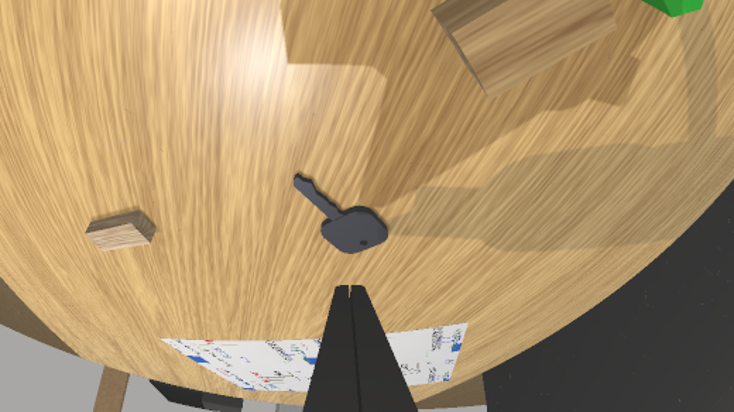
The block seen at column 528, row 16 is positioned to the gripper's right.
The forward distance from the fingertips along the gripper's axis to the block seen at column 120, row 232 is 3.2 cm.
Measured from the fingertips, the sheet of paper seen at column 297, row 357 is 21.8 cm away.
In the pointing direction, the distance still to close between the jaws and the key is 3.2 cm.
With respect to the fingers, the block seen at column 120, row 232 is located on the left.
